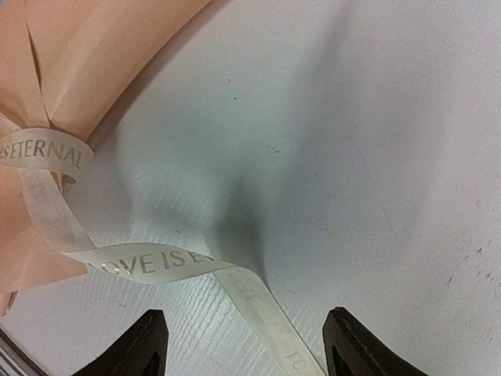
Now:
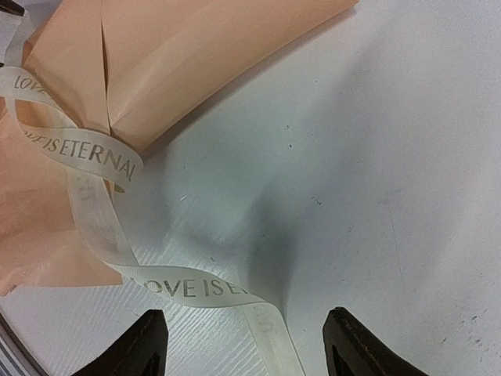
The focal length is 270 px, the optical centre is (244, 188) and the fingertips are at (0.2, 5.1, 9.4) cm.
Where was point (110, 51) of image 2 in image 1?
[39, 50]
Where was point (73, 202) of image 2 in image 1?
[28, 201]
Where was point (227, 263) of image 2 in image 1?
[193, 232]
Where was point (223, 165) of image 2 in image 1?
[172, 133]
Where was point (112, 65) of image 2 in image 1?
[42, 62]
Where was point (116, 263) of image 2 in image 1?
[73, 251]
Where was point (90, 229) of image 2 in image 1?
[46, 224]
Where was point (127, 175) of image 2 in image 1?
[74, 162]
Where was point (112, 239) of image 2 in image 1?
[67, 228]
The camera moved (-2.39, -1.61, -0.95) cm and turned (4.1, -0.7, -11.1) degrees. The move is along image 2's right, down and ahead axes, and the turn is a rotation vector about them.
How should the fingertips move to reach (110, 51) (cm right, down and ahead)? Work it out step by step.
Match in image 1: (39, 50)
Lens distortion: too large to triangulate
Depth by eye ≈ 12.8 cm
Right of the camera ≈ -7.7 cm
Down from the camera ≈ -7.9 cm
From the fingertips = (right, down, depth) - fingertips = (-7.7, -7.9, 12.8) - (0.2, 5.1, 9.4) = (-7.9, -13.0, 3.4) cm
Between the fingers? no
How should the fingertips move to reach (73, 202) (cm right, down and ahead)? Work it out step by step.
Match in image 1: (28, 201)
Lens distortion: too large to triangulate
Depth by eye ≈ 12.9 cm
Right of the camera ≈ -9.5 cm
Down from the camera ≈ 0.8 cm
From the fingertips = (right, down, depth) - fingertips = (-9.5, 0.8, 12.9) - (0.2, 5.1, 9.4) = (-9.7, -4.3, 3.5) cm
Between the fingers? no
